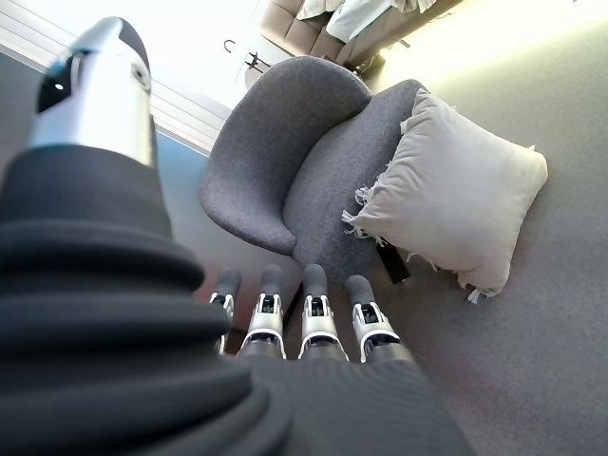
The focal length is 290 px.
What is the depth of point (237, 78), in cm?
212.7
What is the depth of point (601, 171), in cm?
66.1
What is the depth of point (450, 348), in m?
0.77
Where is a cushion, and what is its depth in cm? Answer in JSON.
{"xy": [454, 194], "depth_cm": 69.3}
